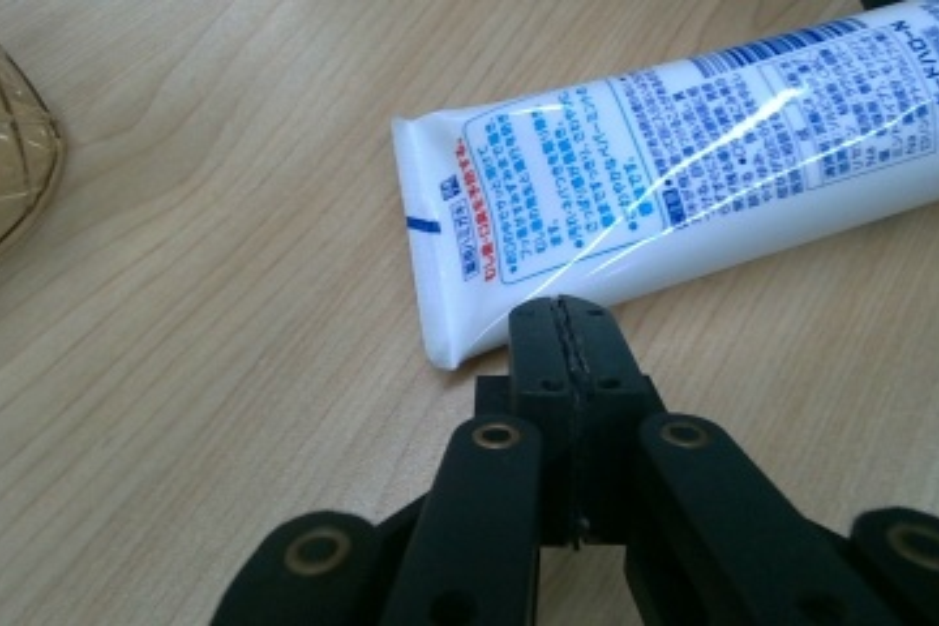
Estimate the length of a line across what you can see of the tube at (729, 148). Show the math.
Real size: about 4.1 cm
Opposite edges: (708, 56), (755, 256)
Size in pixels = sqrt((755 - 708)^2 + (256 - 56)^2) = 205 px
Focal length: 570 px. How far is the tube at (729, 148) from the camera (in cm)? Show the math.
Depth = focal length * real size / size in pixels = 570 * 4.1 / 205 = 11.4 cm
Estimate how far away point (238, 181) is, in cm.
13.6
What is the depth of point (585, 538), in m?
0.08
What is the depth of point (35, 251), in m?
0.13
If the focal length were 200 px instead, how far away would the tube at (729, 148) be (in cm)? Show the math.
Depth = focal length * real size / size in pixels = 200 * 4.1 / 205 = 4.0 cm
